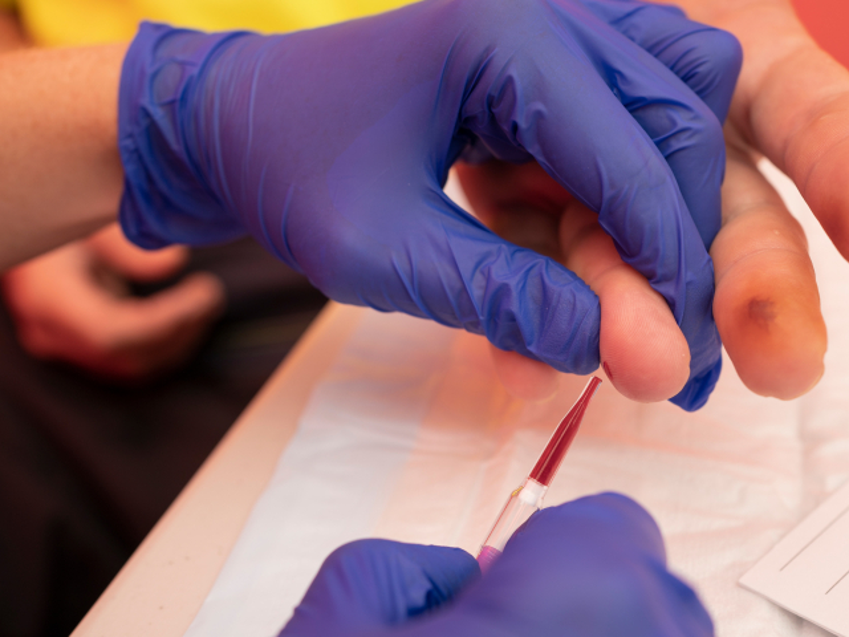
the capillary tube width across (m):
0.004
